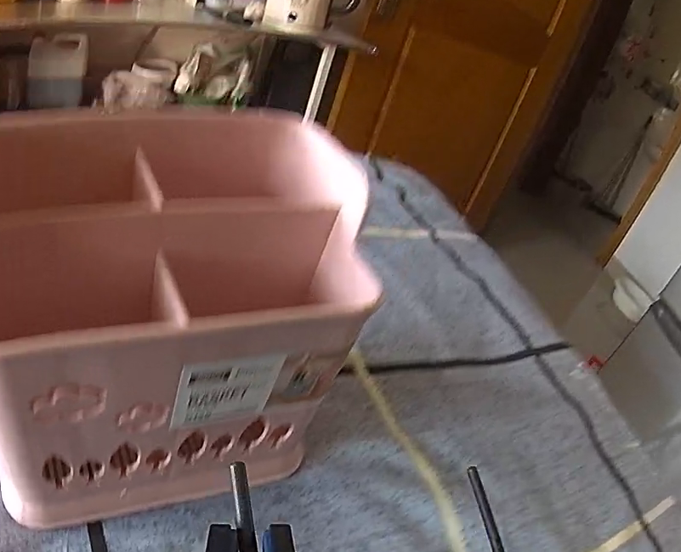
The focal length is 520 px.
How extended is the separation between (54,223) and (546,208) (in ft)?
10.78

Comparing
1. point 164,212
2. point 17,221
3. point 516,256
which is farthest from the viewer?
point 516,256

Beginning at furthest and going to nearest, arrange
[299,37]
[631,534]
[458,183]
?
[458,183]
[299,37]
[631,534]

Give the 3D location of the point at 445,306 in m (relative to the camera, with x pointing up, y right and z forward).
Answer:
(-0.022, 0.081, 0.399)

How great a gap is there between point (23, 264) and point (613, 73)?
12.015 feet

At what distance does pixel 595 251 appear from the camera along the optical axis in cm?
289.2

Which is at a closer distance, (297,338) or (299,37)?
(297,338)

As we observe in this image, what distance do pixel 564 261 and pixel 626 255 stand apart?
448 millimetres

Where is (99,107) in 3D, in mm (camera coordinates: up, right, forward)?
(499, -626, 1287)

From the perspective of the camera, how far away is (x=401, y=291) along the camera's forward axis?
0.39 metres

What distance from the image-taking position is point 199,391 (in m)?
0.17

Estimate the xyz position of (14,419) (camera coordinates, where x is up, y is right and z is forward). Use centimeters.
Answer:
(-4.1, -10.3, 13.8)

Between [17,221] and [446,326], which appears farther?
[446,326]

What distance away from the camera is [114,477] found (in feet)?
0.60

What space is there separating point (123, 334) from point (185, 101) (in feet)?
4.57

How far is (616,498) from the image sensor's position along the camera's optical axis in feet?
0.99

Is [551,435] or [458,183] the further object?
[458,183]

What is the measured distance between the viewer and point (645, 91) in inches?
124.33

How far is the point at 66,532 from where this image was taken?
0.17 meters

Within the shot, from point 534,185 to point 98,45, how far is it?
2.71 meters

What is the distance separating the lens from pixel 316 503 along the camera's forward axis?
23.0cm

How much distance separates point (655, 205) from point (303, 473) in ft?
9.28

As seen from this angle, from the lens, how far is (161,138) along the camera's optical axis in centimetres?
20.2
